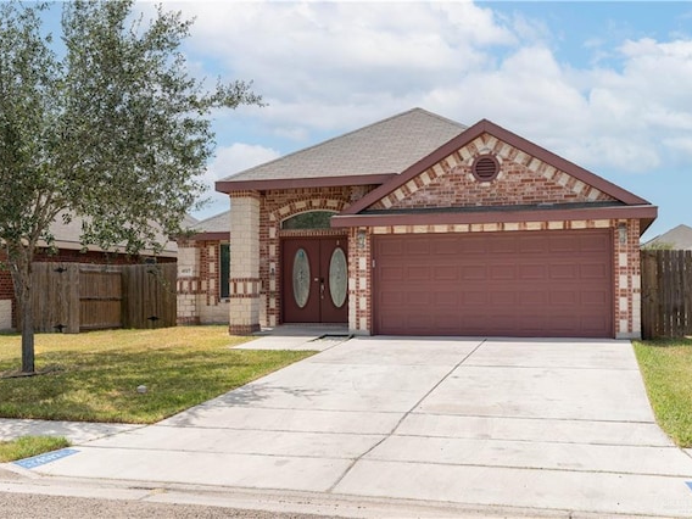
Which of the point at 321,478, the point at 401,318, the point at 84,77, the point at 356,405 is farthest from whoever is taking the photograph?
the point at 401,318

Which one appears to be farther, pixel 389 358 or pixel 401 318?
pixel 401 318

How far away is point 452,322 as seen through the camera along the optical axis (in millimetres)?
16778

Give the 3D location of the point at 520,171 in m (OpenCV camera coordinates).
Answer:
(3.87, -1.96, 16.39)

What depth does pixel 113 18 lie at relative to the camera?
11.9 metres

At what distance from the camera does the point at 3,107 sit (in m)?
11.3

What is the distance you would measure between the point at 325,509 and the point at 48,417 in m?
5.08

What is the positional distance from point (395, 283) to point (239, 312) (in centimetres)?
407

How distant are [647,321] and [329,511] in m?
13.0

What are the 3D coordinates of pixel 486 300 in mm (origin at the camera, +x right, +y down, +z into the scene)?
(3153, 915, 16578)

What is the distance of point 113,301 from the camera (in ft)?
75.7

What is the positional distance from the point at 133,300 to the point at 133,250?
10.5 meters

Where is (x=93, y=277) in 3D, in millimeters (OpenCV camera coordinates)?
(-7668, 536, 22384)

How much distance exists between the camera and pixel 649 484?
6.32 metres

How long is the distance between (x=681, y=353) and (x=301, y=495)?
10.4 metres

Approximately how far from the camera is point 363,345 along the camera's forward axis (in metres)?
15.5

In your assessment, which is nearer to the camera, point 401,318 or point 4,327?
point 401,318

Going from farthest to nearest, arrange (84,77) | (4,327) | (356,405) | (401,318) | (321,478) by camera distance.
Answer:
(4,327) → (401,318) → (84,77) → (356,405) → (321,478)

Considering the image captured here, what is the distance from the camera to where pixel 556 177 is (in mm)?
16179

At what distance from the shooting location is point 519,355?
13.6 metres

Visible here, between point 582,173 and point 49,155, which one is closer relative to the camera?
point 49,155

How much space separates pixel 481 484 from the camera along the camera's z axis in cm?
640

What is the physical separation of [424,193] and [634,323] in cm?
532
